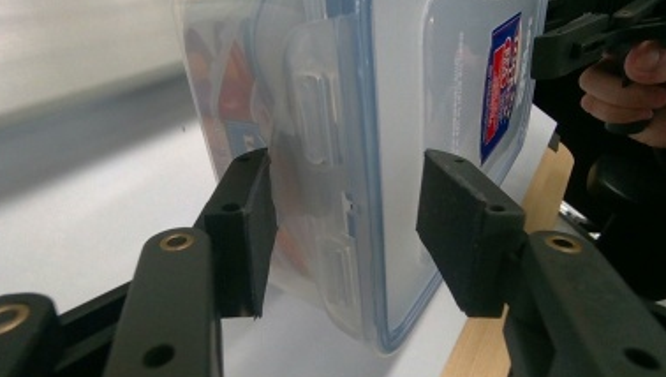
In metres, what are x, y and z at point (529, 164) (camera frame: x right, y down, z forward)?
(0.205, -0.025, 0.405)

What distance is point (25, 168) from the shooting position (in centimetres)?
19.2

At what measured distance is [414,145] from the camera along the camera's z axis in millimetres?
134

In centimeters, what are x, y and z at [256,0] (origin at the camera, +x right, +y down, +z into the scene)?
(-2.1, -5.1, 10.3)

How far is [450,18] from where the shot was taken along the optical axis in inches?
5.45

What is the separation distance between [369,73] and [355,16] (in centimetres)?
1.4

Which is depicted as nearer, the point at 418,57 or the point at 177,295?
the point at 177,295

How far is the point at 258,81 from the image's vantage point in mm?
118

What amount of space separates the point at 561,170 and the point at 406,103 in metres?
0.402

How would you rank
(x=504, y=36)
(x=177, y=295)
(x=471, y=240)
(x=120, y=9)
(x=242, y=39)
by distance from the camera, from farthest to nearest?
(x=120, y=9), (x=504, y=36), (x=242, y=39), (x=471, y=240), (x=177, y=295)

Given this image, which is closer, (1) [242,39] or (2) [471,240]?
(2) [471,240]

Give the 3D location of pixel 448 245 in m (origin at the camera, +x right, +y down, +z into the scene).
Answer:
(0.029, 0.014, 0.097)

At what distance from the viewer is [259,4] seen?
0.103 metres

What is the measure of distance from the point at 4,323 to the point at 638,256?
0.529 m

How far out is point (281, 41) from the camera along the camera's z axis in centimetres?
10.3

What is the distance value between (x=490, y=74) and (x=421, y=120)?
7.7cm

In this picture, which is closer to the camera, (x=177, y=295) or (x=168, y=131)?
(x=177, y=295)

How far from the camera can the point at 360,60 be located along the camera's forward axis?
0.094 metres

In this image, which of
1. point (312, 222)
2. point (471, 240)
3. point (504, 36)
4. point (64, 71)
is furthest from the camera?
point (64, 71)

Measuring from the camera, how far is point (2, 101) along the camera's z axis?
19.4 centimetres

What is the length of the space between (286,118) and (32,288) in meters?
0.142

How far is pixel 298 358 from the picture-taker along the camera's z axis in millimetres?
191

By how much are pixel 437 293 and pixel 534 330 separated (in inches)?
7.31
